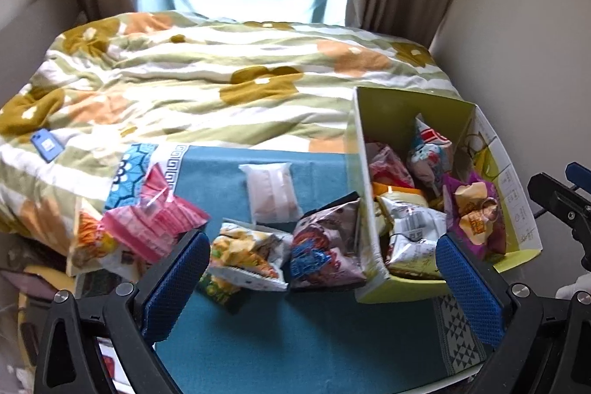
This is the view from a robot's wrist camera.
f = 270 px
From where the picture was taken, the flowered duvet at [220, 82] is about 86.2 cm away.
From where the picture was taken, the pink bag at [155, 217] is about 28.5 cm away.
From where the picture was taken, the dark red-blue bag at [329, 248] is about 29.9 cm away.
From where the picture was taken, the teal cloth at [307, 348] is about 27.3 cm away.
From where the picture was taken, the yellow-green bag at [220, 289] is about 30.1 cm away.
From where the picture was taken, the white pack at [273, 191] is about 38.8 cm away.
